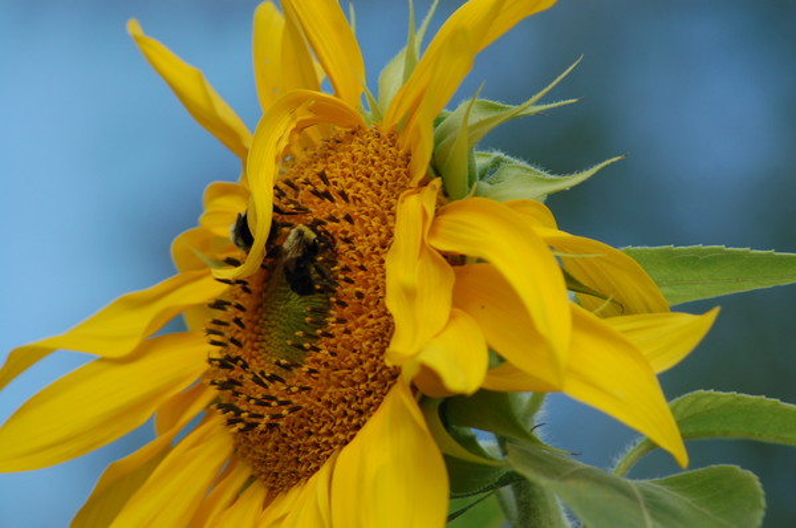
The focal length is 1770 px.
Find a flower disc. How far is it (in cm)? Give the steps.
Pixel: (313, 312)
Edges: (268, 487), (361, 129)
Apparent span = √((361 − 268)² + (487 − 129)²) = 370 px
Physical span ≈ 8.1 cm
Depth = focal length × physical span ÷ apparent span = 1770 × 8.1 ÷ 370 = 38.7 cm
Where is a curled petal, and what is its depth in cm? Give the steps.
Pixel: (415, 277)
Edges: (413, 354), (419, 189)
Apparent span = √((419 − 413)² + (354 − 189)²) = 165 px
Physical span ≈ 3.3 cm
Depth = focal length × physical span ÷ apparent span = 1770 × 3.3 ÷ 165 = 35.4 cm
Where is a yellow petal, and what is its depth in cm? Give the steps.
Pixel: (272, 157)
Edges: (223, 277), (315, 92)
Apparent span = √((315 − 223)² + (277 − 92)²) = 207 px
Physical span ≈ 4.5 cm
Depth = focal length × physical span ÷ apparent span = 1770 × 4.5 ÷ 207 = 38.5 cm
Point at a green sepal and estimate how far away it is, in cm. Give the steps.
Pixel: (523, 178)
Edges: (478, 178), (624, 157)
Apparent span = √((624 − 478)² + (178 − 157)²) = 148 px
Physical span ≈ 3.1 cm
Depth = focal length × physical span ÷ apparent span = 1770 × 3.1 ÷ 148 = 37.1 cm
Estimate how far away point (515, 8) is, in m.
0.373
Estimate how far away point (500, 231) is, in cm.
34.7
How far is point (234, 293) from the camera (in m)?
0.415
